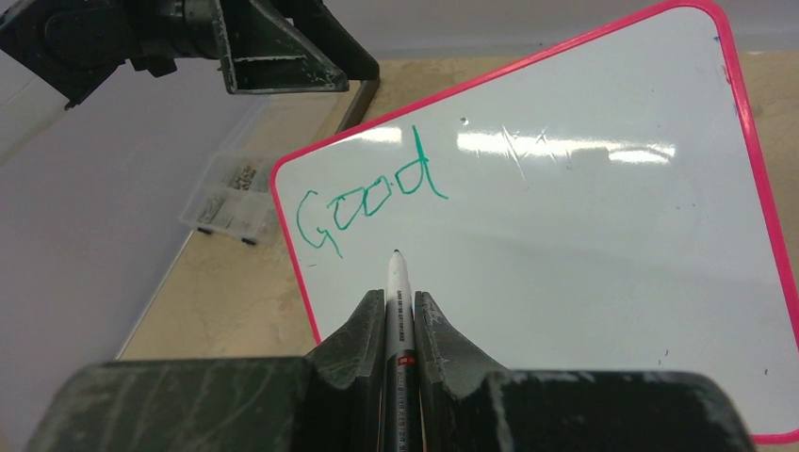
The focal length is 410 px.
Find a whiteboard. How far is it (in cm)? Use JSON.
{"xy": [559, 185], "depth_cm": 27.7}
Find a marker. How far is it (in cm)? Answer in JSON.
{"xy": [400, 426], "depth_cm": 9.2}
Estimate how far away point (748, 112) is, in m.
0.230
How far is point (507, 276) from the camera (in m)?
0.299
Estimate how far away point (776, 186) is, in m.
0.332
